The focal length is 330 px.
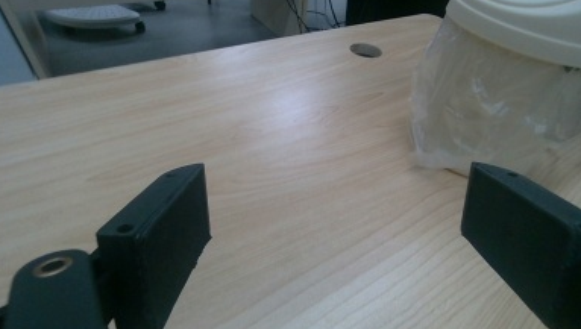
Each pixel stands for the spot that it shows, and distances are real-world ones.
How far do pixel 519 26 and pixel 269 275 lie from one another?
0.241 meters

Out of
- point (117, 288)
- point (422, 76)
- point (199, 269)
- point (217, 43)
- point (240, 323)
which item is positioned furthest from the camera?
point (217, 43)

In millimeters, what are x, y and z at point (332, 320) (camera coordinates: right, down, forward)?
(27, 98, 205)

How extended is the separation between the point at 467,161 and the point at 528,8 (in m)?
0.123

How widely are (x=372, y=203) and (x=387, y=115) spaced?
0.454ft

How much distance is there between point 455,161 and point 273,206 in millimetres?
165

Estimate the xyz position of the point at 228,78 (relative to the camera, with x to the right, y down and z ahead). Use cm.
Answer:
(-7.6, -10.7, 40.8)

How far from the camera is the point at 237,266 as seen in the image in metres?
0.228

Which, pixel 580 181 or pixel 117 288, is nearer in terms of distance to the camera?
pixel 117 288

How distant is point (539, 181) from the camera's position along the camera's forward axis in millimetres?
311

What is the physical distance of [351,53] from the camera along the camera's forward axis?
486mm

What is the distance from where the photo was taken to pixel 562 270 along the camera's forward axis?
6.4 centimetres

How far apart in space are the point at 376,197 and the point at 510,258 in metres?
0.204

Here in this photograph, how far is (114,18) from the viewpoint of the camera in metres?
1.738

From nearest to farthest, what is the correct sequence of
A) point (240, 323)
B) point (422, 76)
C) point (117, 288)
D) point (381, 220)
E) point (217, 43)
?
point (117, 288) < point (240, 323) < point (381, 220) < point (422, 76) < point (217, 43)

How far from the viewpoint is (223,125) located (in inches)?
13.38

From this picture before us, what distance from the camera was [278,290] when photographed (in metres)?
0.217

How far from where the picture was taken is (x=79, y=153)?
0.296m

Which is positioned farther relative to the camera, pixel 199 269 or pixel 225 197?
pixel 225 197

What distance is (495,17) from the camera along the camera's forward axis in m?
0.226

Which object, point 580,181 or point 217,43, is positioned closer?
point 580,181

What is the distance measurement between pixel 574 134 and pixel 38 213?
1.406ft

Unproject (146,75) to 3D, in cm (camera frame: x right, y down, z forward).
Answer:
(-17.3, -10.8, 40.0)
